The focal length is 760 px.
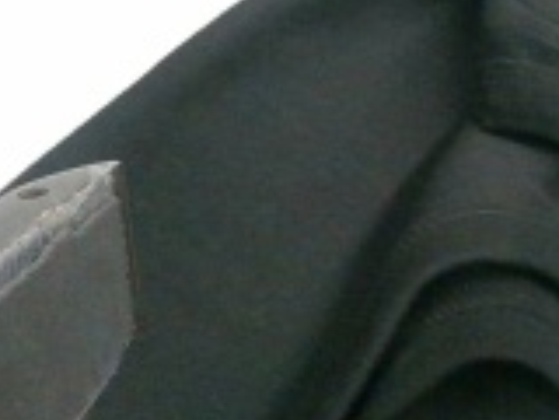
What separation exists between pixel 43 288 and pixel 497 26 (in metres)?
0.135

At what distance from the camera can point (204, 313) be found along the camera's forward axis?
18.0cm

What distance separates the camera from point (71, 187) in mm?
89

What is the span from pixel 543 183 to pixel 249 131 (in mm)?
75

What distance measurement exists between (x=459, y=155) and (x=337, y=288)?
43mm

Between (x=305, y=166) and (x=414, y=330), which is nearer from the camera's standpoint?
(x=414, y=330)

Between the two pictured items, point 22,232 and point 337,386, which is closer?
point 22,232

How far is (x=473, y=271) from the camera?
0.534 ft

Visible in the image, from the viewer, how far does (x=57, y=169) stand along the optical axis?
188 millimetres

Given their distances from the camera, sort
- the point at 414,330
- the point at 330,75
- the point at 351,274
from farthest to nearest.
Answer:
the point at 330,75
the point at 351,274
the point at 414,330

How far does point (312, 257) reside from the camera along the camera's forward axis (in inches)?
7.35

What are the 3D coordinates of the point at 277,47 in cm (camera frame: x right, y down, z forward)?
(0.0, -4.4, 20.5)

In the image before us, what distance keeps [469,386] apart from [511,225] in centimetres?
3.9

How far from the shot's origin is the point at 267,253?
18.6 cm

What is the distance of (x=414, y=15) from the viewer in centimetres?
21.7

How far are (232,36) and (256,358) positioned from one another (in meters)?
0.081

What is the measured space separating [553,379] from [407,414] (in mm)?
34

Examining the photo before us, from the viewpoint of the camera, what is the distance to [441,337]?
0.159 m

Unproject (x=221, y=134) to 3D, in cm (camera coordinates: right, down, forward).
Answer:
(-1.4, -1.9, 19.8)

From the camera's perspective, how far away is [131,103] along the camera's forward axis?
0.630 ft

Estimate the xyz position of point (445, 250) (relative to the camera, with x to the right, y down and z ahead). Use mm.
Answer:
(36, 9, 161)

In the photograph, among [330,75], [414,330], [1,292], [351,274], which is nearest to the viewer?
[1,292]

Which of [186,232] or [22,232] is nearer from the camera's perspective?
[22,232]
